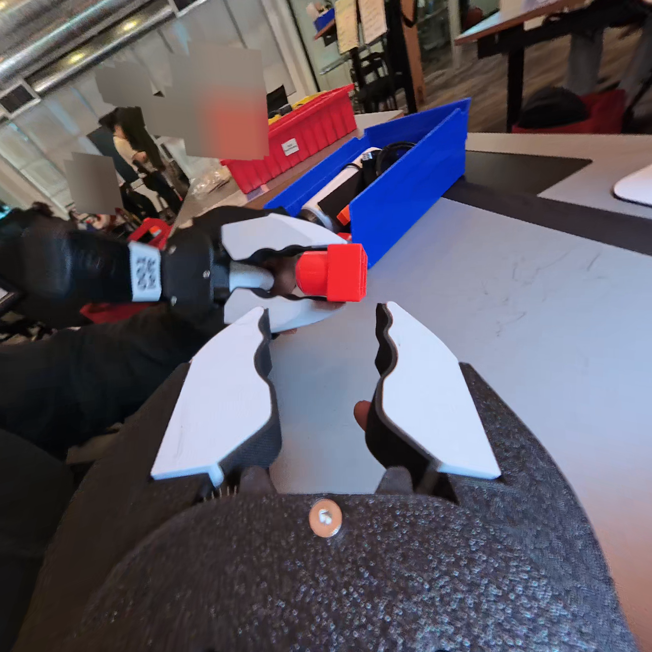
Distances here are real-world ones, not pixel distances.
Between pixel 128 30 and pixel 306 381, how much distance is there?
6.919 metres

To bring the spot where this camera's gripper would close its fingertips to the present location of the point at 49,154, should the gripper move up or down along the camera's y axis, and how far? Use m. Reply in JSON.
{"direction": "up", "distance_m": 2.963}

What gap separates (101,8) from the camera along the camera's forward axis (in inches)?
147.38

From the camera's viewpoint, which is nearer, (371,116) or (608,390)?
(608,390)

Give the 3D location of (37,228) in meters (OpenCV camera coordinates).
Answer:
(-0.146, -0.049, 0.138)

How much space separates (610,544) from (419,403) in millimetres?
161

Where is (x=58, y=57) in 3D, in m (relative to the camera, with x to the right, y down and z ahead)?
(-3.986, -4.001, 4.082)

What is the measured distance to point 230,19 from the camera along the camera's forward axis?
187.87 inches

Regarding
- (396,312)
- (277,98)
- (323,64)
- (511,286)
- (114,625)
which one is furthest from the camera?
(323,64)

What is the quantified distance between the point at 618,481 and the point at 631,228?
0.801ft

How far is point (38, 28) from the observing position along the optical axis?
351.0 centimetres

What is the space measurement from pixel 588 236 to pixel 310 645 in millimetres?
380

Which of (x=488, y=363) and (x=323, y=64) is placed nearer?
(x=488, y=363)

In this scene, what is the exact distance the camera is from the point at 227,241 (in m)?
0.198

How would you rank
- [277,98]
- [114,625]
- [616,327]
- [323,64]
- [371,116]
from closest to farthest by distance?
1. [114,625]
2. [616,327]
3. [371,116]
4. [277,98]
5. [323,64]

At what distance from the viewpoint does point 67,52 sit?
4095 millimetres

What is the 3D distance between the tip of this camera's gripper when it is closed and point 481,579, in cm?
11.5

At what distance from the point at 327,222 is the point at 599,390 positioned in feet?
1.260

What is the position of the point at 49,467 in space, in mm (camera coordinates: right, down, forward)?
(-283, 145, 280)

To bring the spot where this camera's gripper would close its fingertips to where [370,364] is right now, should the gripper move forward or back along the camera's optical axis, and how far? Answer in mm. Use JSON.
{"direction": "forward", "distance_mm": 132}

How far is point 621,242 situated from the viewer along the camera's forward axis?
0.830 ft

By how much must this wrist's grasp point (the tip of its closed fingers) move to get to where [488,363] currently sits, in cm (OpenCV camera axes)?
(13.6, 4.0, 8.4)

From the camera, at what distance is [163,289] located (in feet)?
0.731

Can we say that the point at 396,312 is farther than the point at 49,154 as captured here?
No

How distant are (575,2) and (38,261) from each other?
6.422 ft

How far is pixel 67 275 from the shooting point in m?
0.145

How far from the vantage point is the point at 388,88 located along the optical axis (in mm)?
2950
